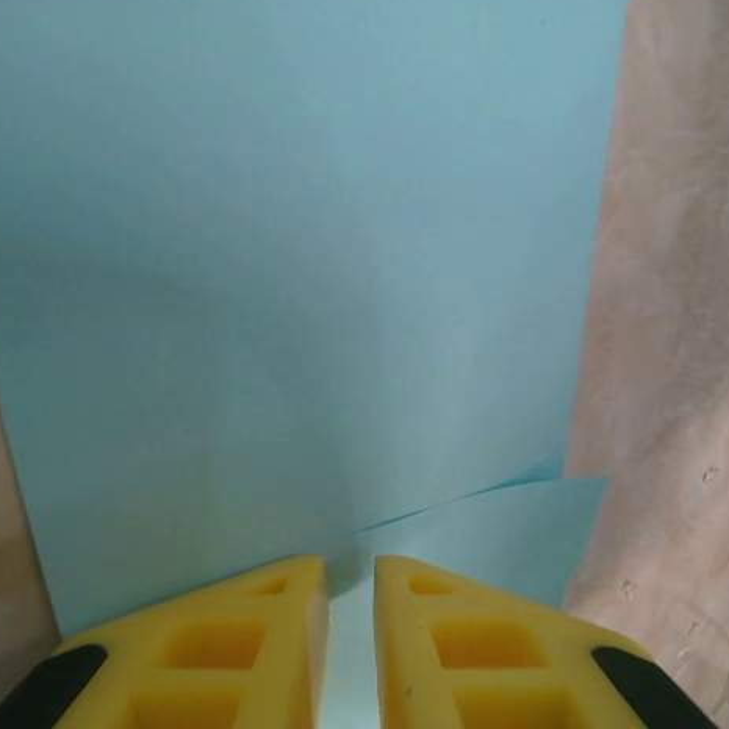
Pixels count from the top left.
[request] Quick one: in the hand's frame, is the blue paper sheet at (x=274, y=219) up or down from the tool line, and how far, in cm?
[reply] up by 5
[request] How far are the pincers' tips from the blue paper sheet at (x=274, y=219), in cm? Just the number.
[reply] 6
